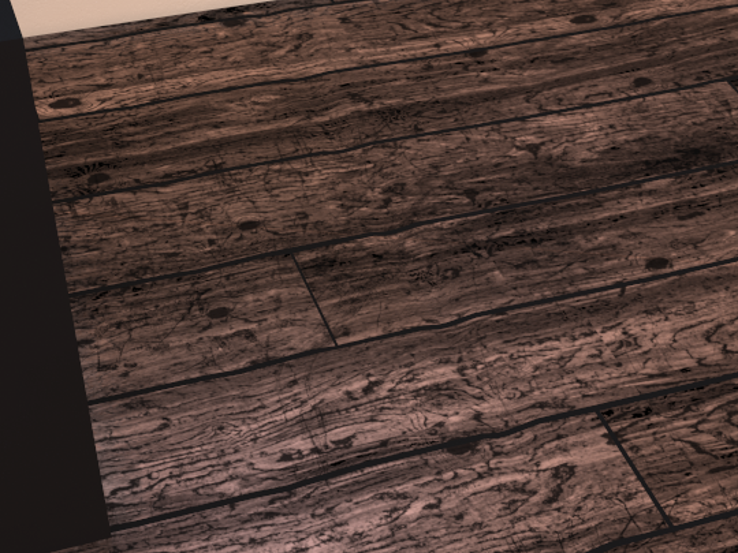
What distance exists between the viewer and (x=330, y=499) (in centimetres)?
156

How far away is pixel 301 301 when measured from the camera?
1780 mm

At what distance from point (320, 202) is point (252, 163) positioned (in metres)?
0.14

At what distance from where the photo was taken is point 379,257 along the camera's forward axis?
1.85 metres

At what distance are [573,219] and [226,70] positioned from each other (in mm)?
671

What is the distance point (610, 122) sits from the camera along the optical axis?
2.13 m

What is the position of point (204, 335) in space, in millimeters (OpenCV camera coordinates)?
(-236, 84, 1720)

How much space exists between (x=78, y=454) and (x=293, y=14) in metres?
1.21

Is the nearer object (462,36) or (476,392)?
(476,392)

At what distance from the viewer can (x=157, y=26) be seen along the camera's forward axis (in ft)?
7.30

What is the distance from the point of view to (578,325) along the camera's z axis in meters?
1.79

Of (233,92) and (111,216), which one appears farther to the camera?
(233,92)

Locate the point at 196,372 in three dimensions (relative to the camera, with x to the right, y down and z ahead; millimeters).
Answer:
(-241, 133, 1674)

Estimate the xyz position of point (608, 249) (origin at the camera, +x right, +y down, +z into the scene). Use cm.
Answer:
(37, -4, 191)

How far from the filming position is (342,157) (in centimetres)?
201

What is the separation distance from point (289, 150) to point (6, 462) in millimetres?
880

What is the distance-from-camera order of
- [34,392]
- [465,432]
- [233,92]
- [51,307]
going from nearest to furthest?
[51,307]
[34,392]
[465,432]
[233,92]

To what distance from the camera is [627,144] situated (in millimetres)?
2092

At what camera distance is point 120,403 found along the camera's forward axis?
163cm

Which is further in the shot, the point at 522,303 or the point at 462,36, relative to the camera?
the point at 462,36

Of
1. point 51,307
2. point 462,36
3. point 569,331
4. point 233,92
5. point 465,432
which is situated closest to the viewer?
point 51,307

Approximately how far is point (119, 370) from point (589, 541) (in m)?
0.67

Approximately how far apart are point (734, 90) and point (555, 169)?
16.9 inches
